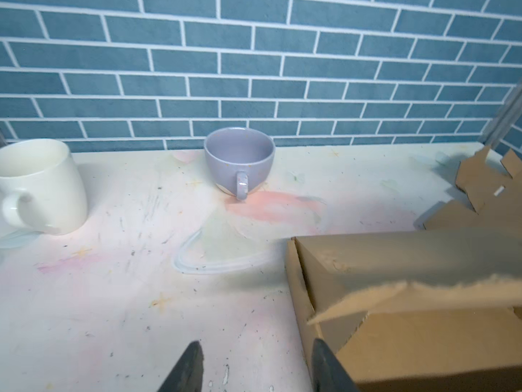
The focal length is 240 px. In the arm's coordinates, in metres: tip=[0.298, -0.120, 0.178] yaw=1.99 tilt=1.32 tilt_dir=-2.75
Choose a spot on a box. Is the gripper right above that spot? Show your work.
Box: pixel (442, 344)
Where the gripper would land: below the image
Offset right in the image: about 0.236 m
Offset up in the image: about 0.072 m
Image right, in the arm's axes = (cos(yaw), sin(yaw)) = (cos(1.99), sin(1.99)) = (-0.407, 0.913)
Image up, in the arm's axes = (-sin(yaw), cos(yaw)) = (-0.913, -0.407)
Move = offset right * image right + offset up * image up = 0.236 * (-0.407, 0.913) + 0.072 * (-0.913, -0.407) = (-0.162, 0.186) m
New position = tip + move = (0.298, -0.120) + (-0.162, 0.186) = (0.136, 0.066) m
Distance to move = sqrt((-0.162)^2 + 0.186^2) = 0.247 m
Lined up (within 0.02 m)? 0.247 >= 0.02, so no
